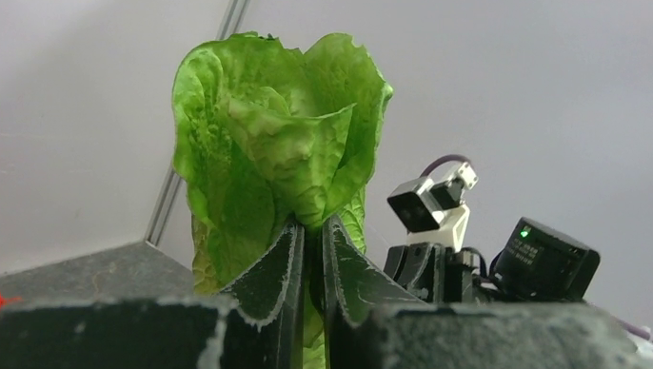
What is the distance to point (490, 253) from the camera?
2.386 feet

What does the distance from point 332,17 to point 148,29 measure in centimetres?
34.5

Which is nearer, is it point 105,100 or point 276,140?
point 276,140

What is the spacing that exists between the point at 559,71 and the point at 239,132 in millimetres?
704

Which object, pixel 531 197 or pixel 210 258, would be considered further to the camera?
pixel 531 197

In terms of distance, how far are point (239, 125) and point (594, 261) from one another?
34.2 cm

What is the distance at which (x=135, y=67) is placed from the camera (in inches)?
28.65

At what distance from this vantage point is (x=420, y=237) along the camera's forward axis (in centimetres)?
35.6

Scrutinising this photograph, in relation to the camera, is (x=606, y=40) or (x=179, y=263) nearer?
(x=606, y=40)

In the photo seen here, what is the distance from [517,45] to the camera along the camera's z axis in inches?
27.15

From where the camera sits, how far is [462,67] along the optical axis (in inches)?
28.52

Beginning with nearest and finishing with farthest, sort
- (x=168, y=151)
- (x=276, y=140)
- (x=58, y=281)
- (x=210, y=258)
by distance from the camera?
(x=276, y=140), (x=210, y=258), (x=58, y=281), (x=168, y=151)

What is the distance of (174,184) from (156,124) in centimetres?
16.2

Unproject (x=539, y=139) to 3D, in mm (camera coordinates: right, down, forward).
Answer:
(356, -76, 689)

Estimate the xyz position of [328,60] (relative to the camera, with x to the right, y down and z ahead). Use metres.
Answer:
(0.001, -0.042, 0.139)

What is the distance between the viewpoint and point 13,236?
0.665 meters

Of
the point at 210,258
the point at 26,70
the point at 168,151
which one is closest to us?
the point at 210,258

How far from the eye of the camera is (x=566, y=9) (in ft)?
2.161

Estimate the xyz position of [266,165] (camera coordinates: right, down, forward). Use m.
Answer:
(-0.018, -0.006, 0.120)

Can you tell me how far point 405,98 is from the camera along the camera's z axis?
76.4 cm

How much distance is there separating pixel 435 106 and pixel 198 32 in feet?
1.625

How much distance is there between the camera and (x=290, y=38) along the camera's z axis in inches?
33.03

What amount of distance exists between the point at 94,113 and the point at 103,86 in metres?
0.051
